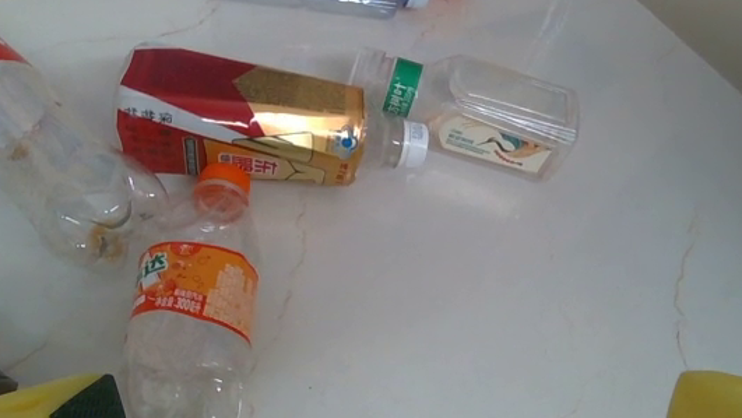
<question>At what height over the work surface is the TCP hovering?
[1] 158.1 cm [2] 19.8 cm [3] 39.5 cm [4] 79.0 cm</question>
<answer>[2] 19.8 cm</answer>
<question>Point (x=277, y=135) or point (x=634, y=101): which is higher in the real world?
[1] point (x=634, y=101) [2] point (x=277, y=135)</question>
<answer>[2] point (x=277, y=135)</answer>
